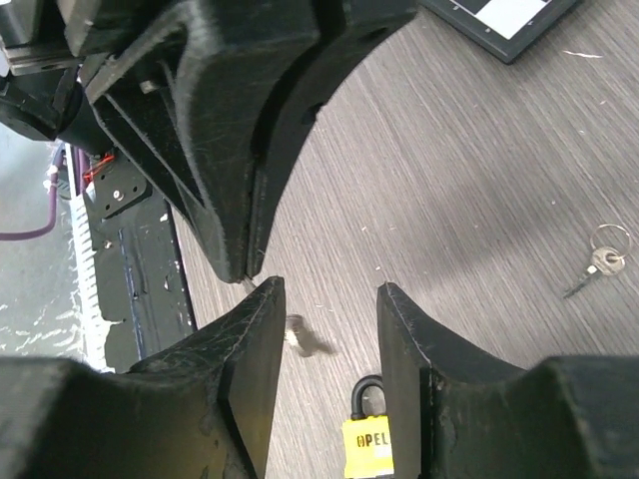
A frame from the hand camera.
* **the surface at x=29, y=338 / the surface at x=248, y=369 distance:** 49.8 cm.
* **the surface at x=545, y=86 / the surface at x=65, y=138 distance:** 44.7 cm.
* **the surface at x=489, y=81 / the surface at x=536, y=117 distance:** 4.8 cm.
* **depth order the surface at x=65, y=138 vs the surface at x=536, y=117 - farther:** The surface at x=65, y=138.
* **the surface at x=248, y=369 compared to the surface at x=489, y=81, nearer:** The surface at x=248, y=369.
* **the surface at x=463, y=132 depth:** 32.8 cm.
